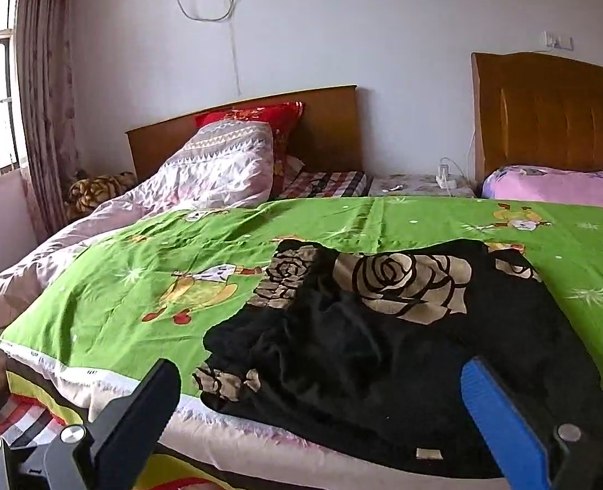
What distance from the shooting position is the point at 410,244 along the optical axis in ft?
1.459

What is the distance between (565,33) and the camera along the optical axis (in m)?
1.125

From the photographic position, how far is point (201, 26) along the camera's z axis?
1.601 meters

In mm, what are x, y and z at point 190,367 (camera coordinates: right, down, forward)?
(-97, 103, 267)

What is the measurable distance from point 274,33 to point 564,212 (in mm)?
1627

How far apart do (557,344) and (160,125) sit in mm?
2122

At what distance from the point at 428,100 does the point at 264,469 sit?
5.639 ft

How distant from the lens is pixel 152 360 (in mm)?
279

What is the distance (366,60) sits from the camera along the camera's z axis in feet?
4.939

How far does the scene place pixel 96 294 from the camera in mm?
420

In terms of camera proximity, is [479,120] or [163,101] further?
[163,101]

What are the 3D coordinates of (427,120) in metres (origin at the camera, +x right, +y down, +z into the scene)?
(0.626, -0.636, 1.545)

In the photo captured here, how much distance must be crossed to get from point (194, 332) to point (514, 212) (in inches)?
21.93

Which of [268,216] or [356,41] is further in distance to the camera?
[356,41]

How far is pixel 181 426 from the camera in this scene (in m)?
0.195

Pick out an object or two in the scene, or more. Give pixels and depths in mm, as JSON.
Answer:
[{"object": "green cartoon sheet", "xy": [434, 219], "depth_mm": 529}, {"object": "pants", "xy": [379, 340], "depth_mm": 216}]

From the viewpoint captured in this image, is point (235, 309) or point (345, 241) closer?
point (235, 309)

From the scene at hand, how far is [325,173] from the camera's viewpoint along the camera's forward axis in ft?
5.577
